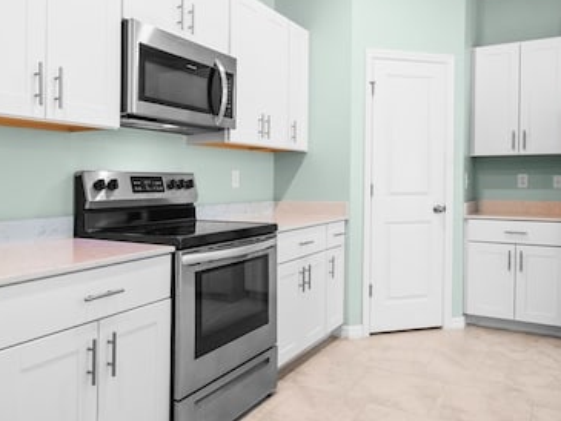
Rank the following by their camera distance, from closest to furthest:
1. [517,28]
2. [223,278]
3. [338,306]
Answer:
[223,278] → [338,306] → [517,28]

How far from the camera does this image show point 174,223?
8.98ft

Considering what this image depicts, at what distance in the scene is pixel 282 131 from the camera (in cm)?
345

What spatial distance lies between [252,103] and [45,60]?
146cm

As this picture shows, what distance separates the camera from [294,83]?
360 centimetres

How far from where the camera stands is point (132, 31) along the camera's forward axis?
2152 mm

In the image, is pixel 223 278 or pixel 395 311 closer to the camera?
pixel 223 278

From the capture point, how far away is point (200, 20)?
2608 mm

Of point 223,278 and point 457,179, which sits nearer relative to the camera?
point 223,278

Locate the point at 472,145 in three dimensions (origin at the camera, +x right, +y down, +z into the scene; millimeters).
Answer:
(1617, -554, 4241)

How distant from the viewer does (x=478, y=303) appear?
3998 mm

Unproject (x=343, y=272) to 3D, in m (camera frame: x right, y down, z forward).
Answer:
(0.46, 0.44, 3.69)

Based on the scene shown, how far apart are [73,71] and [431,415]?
7.38 feet

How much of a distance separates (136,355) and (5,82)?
1071 millimetres

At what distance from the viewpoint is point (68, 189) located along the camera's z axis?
232 centimetres

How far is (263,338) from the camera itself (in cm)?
260

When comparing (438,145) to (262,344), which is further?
(438,145)

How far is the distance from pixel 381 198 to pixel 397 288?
68 cm

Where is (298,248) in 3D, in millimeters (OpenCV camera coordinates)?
(111, 223, 3064)

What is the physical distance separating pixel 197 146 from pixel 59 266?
5.52 ft

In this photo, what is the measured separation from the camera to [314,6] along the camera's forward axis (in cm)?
379

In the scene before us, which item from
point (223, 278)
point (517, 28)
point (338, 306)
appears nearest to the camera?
point (223, 278)

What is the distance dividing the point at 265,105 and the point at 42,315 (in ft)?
6.87
